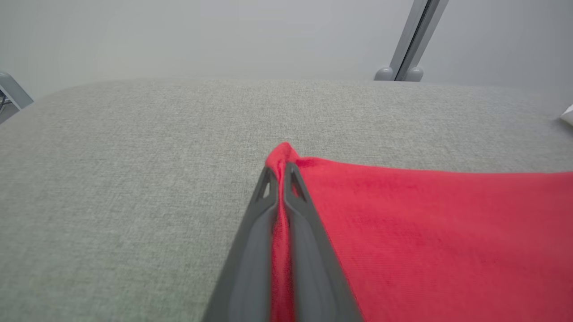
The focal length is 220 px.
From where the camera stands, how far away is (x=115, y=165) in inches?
6.28

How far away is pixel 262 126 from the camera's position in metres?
0.190

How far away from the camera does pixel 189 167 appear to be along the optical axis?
0.158 m

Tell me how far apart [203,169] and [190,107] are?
8.6 cm

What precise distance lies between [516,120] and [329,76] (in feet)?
1.257

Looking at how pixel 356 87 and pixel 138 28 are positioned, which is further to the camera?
pixel 138 28

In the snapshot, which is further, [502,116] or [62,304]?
[502,116]

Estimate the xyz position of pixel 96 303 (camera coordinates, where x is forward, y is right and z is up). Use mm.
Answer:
(100, -92, -73)

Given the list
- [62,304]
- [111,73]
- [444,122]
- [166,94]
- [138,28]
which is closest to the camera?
[62,304]

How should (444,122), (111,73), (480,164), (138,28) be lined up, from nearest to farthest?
(480,164), (444,122), (138,28), (111,73)

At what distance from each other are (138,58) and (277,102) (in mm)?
434

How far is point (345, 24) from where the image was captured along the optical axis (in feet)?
1.463

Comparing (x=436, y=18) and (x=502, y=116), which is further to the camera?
(x=436, y=18)

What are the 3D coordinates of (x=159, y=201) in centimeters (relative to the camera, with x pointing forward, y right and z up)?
(13.8, -8.1, -3.1)

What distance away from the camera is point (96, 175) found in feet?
0.503

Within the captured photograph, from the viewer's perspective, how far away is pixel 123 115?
0.670ft

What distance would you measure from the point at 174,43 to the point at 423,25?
53.5 centimetres

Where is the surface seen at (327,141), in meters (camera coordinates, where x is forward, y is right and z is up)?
(0.177, 0.033, 0.009)

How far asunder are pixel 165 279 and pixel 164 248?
0.054ft

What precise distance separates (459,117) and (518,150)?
5.2cm

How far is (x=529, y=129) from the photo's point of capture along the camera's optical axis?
0.190 metres

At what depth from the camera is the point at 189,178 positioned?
15.1 cm

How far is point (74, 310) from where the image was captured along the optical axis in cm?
9.8
